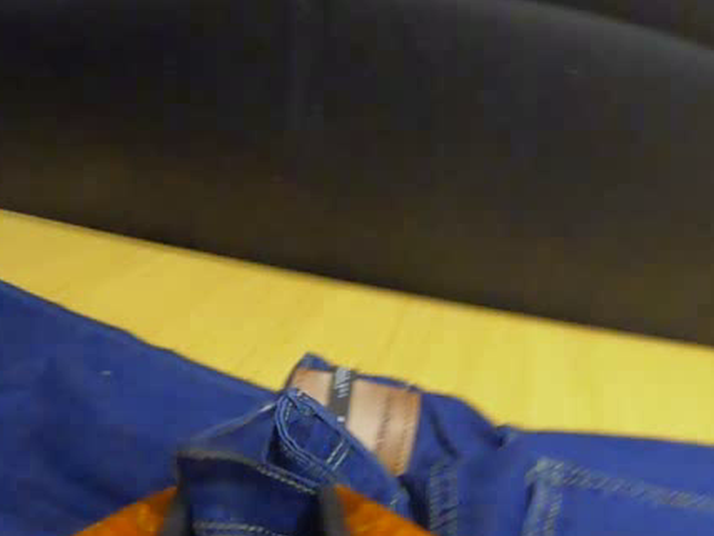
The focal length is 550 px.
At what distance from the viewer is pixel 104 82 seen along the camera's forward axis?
0.394 metres

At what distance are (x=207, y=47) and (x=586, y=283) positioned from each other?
355 mm

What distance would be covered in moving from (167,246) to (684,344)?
0.493 metres

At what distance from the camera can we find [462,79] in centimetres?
32.9

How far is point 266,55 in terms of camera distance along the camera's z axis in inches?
13.84

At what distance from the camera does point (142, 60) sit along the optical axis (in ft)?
1.226

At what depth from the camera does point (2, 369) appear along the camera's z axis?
0.284 metres

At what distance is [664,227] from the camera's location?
0.352m

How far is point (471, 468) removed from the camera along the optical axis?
0.232 meters

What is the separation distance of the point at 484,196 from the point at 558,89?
104 millimetres

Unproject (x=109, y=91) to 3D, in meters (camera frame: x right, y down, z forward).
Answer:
(-0.206, -0.175, 0.399)

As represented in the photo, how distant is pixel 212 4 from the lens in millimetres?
333

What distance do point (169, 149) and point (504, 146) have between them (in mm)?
273

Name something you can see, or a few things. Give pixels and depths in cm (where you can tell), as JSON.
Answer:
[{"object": "waistband", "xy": [379, 418], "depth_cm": 24.9}, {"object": "jeans", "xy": [42, 401]}]

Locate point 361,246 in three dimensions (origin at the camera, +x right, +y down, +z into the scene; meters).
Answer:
(0.004, -0.020, 0.439)

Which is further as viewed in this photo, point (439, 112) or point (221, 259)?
point (221, 259)
